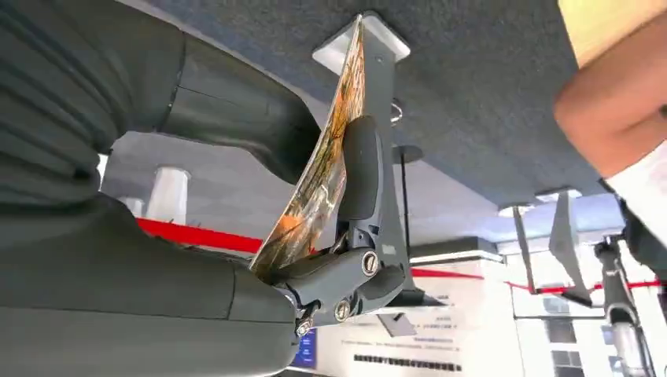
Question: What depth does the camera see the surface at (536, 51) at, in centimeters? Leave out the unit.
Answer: 146.0

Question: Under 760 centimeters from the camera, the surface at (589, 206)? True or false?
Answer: True

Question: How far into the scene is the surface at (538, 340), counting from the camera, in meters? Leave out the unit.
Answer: 4.852

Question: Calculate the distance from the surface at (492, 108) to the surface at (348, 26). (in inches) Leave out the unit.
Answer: 40.5

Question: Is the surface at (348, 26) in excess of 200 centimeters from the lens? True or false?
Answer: False

